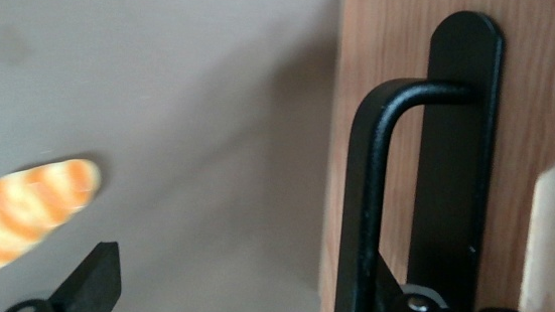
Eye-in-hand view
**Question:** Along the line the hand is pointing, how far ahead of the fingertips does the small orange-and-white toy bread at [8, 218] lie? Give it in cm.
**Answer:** 12.9

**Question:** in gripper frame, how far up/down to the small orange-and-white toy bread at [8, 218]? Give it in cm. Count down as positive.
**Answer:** 5.9

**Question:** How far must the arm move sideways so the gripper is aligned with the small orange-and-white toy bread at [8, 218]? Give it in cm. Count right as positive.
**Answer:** -18.2

